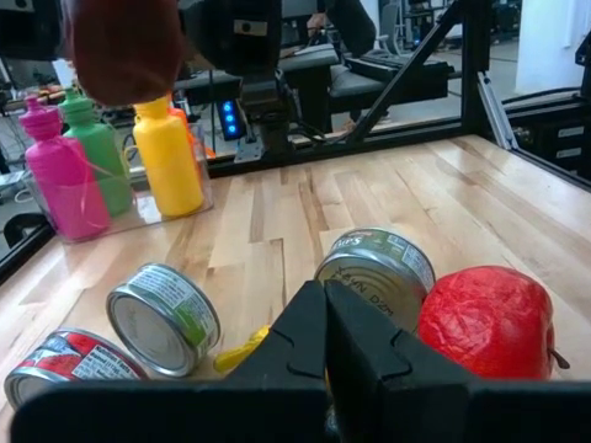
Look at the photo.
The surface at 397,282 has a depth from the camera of 27.8 centimeters.
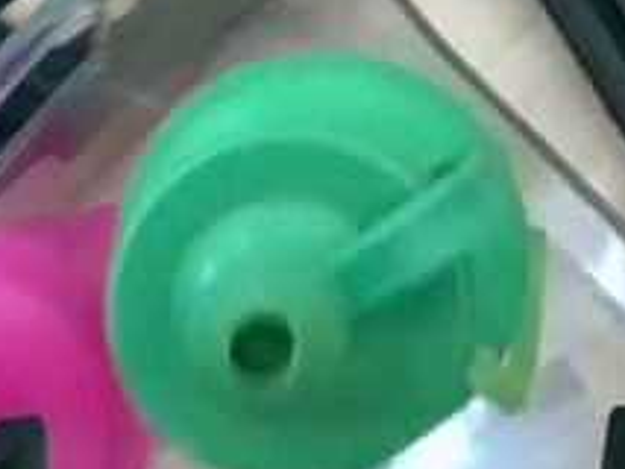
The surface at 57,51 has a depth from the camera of 27.0 centimeters.
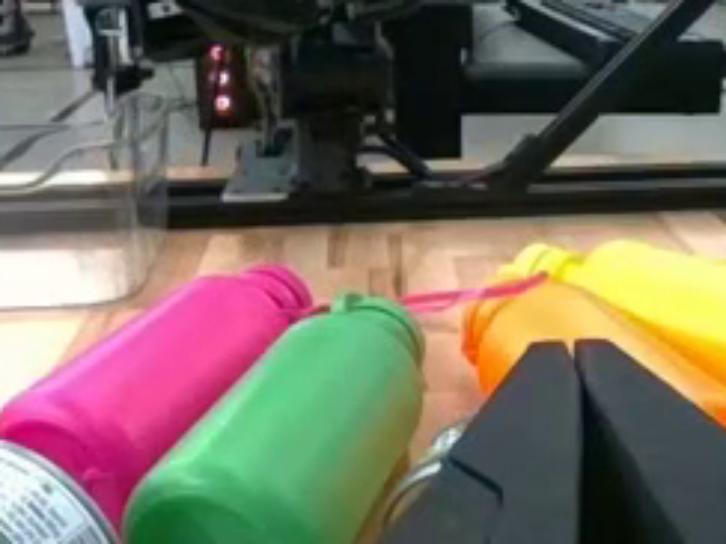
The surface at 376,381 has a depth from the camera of 39.6 centimeters.
